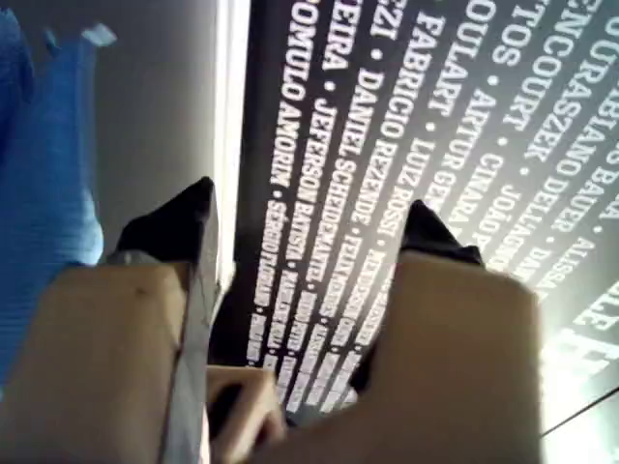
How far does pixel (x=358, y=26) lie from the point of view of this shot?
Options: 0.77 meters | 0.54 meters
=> 0.54 meters
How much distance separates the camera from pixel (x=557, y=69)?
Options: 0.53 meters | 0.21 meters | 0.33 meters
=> 0.53 meters
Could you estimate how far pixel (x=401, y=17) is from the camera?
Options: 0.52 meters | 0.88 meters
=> 0.52 meters
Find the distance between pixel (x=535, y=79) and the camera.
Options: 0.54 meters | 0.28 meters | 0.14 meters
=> 0.54 meters
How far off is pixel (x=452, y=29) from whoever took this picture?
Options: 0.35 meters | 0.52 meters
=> 0.52 meters
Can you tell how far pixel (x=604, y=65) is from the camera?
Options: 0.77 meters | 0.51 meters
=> 0.51 meters
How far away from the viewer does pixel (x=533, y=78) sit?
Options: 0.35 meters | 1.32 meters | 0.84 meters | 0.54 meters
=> 0.54 meters
